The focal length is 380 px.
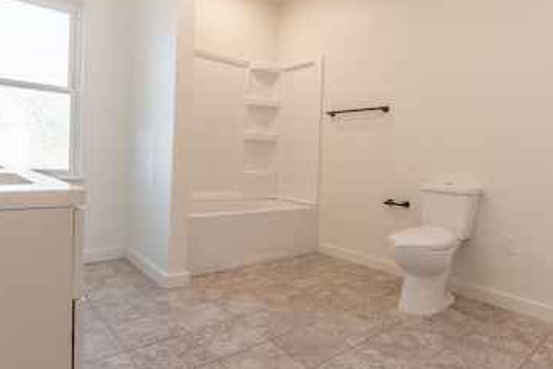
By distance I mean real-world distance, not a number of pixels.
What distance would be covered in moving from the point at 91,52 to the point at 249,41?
4.69 feet

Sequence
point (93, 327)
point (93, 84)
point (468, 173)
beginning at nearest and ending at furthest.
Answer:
point (93, 327) < point (468, 173) < point (93, 84)

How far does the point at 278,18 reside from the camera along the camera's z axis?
3.91m

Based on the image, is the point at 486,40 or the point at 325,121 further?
the point at 325,121

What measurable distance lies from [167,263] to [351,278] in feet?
4.36

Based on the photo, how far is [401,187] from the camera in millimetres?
2887

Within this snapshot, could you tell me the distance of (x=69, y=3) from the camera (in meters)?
2.90

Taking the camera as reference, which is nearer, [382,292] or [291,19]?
[382,292]

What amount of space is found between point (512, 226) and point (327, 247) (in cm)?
159

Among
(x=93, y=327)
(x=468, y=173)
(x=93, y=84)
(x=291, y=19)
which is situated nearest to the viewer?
(x=93, y=327)

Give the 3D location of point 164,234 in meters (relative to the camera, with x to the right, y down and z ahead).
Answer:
(-0.76, 0.34, 2.66)

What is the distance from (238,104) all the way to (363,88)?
1237 millimetres

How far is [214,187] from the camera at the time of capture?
3601 mm

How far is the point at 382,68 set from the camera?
117 inches

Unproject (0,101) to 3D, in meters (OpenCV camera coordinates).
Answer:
(-1.93, -0.59, 2.73)

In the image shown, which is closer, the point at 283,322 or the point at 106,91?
the point at 283,322

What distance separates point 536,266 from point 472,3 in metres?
1.73

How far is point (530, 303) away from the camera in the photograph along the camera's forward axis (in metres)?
2.24

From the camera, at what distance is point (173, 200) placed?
2.59 metres

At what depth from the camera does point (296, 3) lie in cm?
372

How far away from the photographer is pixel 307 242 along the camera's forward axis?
3.50m

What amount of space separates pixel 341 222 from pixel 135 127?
1.90 m

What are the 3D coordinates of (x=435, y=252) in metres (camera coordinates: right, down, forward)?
(0.91, 0.38, 2.13)
